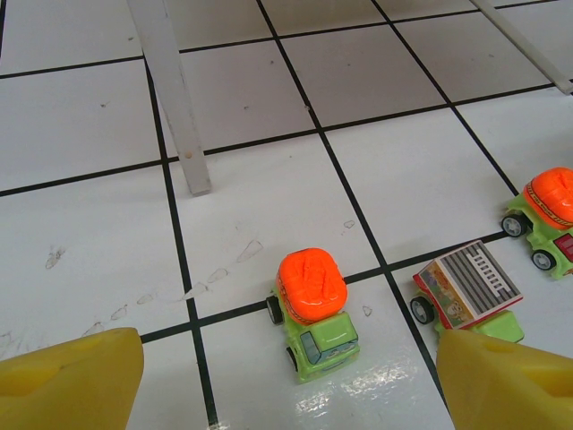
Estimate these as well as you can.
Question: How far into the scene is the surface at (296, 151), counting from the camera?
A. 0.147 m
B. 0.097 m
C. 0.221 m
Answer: C

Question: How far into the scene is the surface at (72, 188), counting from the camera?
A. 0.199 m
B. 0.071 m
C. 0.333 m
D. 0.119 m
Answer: A

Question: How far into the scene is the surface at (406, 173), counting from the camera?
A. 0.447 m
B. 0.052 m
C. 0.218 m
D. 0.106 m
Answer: C

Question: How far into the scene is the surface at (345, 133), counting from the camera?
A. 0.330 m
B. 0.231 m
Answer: B

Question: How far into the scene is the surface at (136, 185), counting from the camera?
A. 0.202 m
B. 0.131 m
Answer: A

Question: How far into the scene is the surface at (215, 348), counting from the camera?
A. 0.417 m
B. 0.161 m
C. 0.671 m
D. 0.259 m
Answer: B

